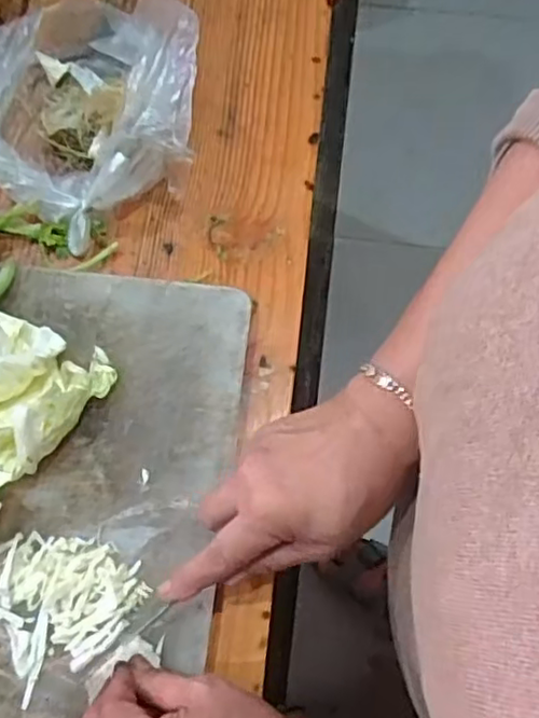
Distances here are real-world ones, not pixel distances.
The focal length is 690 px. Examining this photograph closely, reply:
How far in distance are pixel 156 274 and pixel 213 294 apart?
51 millimetres

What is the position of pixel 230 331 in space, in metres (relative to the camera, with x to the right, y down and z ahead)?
(-0.028, -0.019, 0.474)

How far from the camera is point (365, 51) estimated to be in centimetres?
147.7

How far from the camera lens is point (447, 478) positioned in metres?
0.24

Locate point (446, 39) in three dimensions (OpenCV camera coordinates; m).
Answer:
(0.365, -0.661, 1.465)

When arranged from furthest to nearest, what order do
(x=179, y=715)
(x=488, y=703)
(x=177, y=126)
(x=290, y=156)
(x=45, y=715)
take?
(x=290, y=156), (x=177, y=126), (x=45, y=715), (x=179, y=715), (x=488, y=703)

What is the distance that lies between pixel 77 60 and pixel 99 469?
333 millimetres

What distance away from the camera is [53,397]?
1.355 feet

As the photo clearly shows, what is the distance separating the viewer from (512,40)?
4.840 ft

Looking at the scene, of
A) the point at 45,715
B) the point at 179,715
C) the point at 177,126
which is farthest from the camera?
the point at 177,126

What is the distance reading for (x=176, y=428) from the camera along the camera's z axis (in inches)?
17.77

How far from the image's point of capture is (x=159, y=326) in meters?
0.48

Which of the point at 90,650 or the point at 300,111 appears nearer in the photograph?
the point at 90,650

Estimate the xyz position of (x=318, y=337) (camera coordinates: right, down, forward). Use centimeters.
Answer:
(8.8, -3.8, 125.5)

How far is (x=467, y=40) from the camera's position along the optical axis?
1460 mm

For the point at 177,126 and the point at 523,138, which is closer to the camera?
the point at 523,138

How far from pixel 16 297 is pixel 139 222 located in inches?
4.20

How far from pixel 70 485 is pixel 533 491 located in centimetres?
30.8

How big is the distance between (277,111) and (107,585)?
379mm

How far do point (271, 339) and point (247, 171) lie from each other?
0.14 m

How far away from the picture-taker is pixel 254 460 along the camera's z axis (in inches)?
14.25

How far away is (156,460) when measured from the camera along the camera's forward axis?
443 mm

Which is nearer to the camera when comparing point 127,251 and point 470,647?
point 470,647
